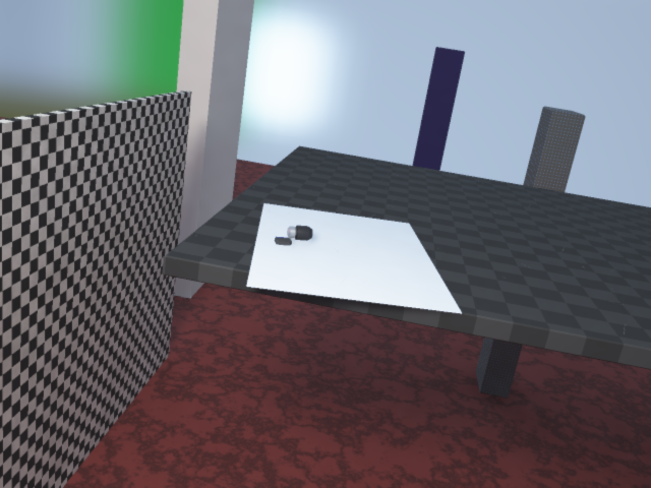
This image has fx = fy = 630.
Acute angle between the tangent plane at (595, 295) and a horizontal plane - 0 degrees
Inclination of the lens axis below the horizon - 18 degrees
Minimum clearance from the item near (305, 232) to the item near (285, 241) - 0.5 cm
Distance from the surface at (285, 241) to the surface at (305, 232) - 4.5 cm
